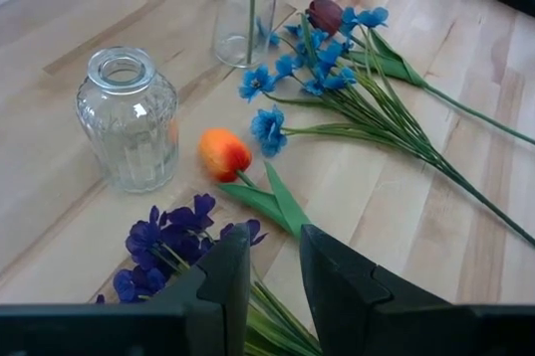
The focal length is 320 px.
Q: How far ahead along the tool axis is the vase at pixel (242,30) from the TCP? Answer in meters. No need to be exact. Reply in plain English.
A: The axial distance from the jaws to the vase at pixel (242,30) is 0.27 meters.
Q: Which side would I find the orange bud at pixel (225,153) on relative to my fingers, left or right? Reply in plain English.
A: In the photo, the orange bud at pixel (225,153) is found to the left of the gripper.
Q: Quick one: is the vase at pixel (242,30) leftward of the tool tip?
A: yes
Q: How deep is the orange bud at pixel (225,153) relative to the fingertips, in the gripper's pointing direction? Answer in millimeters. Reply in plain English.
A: The fingertips would draw even with the orange bud at pixel (225,153) after a forward move of 139 millimeters.
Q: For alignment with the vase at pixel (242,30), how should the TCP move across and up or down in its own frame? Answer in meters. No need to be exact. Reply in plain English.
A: The in-plane displacement from the gripper axis to the vase at pixel (242,30) amounts to 0.02 meters to the left and 0.09 meters up.
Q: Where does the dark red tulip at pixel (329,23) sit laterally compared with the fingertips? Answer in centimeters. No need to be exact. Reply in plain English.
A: Lining my fingers up with the dark red tulip at pixel (329,23) takes a sideways move of 8 centimeters to the right.
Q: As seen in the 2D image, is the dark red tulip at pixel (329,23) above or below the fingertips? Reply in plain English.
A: In the 2D image, the dark red tulip at pixel (329,23) is above the fingertips.
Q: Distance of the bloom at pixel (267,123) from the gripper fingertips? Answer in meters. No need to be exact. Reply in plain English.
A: The gap from the gripper tips to the bloom at pixel (267,123) is around 0.17 meters.
